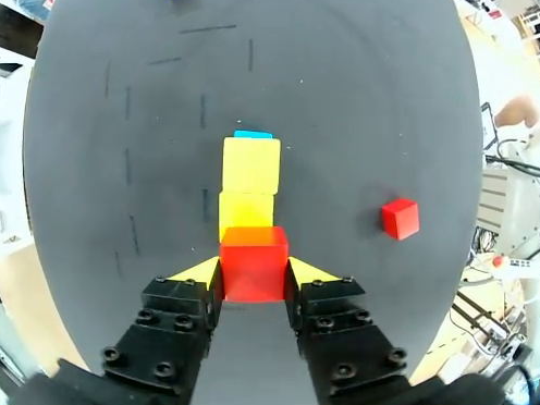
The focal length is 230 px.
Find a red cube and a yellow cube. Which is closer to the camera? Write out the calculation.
Red cube: pixel (254, 256), depth: about 10.1 cm
Yellow cube: pixel (250, 158), depth: about 12.3 cm
Depths: 10.1 < 12.3
Closer: red cube
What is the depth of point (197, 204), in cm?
21.6
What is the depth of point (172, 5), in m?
0.199
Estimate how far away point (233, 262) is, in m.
0.102
